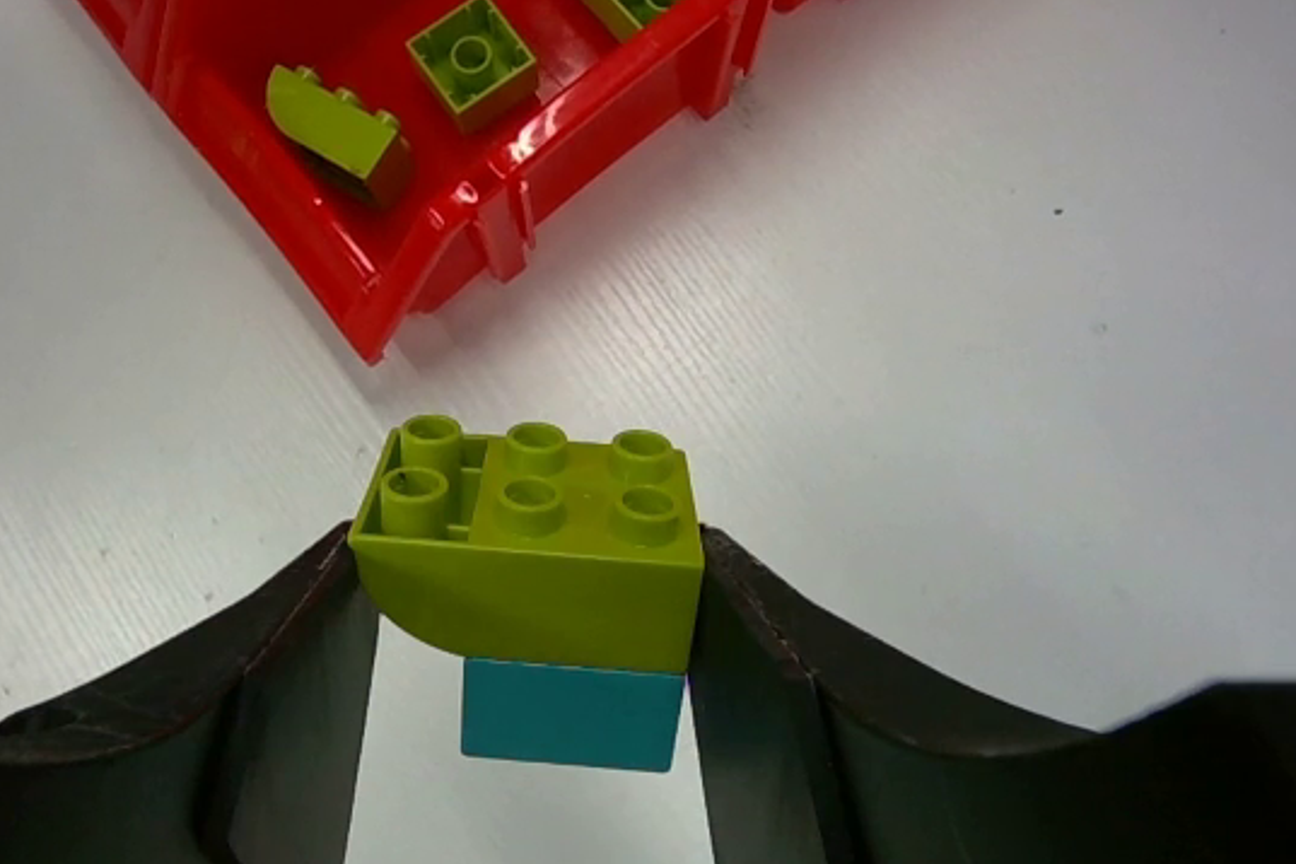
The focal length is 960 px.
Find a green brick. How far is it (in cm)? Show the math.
Pixel: (527, 546)
Endpoints: (353, 529), (700, 556)
Span in pixels = √((700 − 353)² + (556 − 529)²) = 348 px
Real span ≈ 4.6 cm
Depth = focal length × real span ÷ span in pixels = 960 × 4.6 ÷ 348 = 12.7 cm
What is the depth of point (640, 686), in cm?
13.5
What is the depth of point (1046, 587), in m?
0.291
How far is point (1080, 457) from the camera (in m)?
0.297
